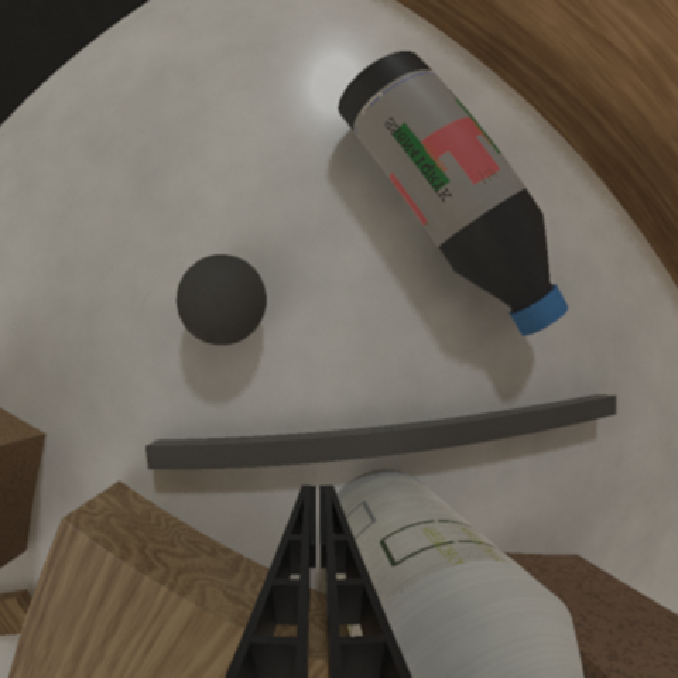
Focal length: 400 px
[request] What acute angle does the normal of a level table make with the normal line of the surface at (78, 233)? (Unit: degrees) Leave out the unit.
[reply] 0
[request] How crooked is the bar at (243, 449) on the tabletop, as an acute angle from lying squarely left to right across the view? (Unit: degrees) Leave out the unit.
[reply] 4
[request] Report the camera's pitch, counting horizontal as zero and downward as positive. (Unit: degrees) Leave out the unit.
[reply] 82
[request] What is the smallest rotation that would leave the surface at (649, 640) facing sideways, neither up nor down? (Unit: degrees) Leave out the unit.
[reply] 0
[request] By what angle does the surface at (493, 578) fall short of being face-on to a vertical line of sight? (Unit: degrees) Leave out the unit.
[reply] 90
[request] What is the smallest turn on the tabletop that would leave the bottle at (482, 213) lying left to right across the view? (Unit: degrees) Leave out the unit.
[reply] 57
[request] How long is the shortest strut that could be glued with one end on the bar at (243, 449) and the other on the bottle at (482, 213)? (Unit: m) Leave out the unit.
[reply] 0.04
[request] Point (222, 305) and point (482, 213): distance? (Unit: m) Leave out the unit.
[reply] 0.12
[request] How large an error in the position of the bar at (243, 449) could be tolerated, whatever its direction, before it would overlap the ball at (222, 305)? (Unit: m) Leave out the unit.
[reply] 0.05
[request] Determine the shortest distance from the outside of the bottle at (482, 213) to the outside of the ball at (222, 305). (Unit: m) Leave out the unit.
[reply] 0.08
